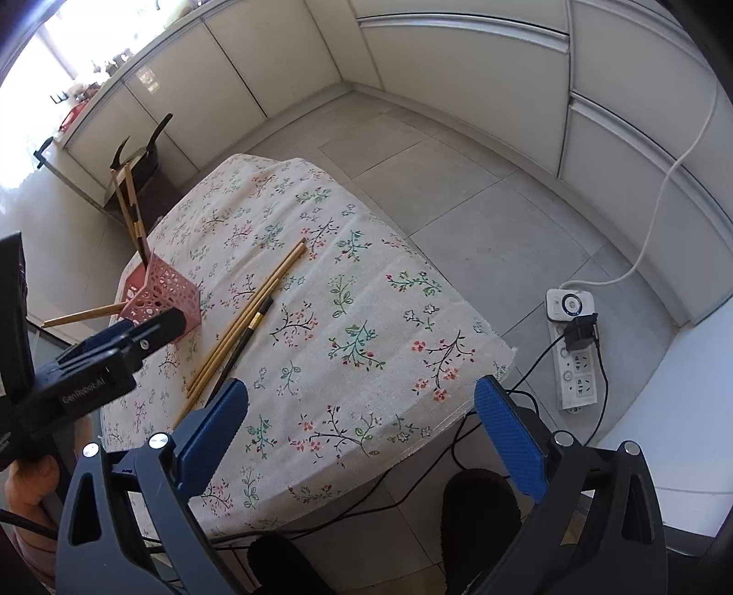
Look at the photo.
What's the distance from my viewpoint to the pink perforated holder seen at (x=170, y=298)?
Its depth is about 29.3 cm.

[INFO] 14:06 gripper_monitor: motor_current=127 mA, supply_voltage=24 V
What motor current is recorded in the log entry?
The recorded motor current is 127 mA.

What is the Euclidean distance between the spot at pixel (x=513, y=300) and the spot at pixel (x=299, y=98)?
About 124.4 cm.

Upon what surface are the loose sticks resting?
A table covered with a floral cloth

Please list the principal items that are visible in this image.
The visible items include a table with a patterned cloth, several slender sticks, a pink perforated holder, a power strip with cables, and a gripper with blue pads.

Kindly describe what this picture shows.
The picture shows a gripper's view of a cloth-covered table bearing slender sticks and a pink perforated holder, with pale cabinets and a tiled floor beyond it.

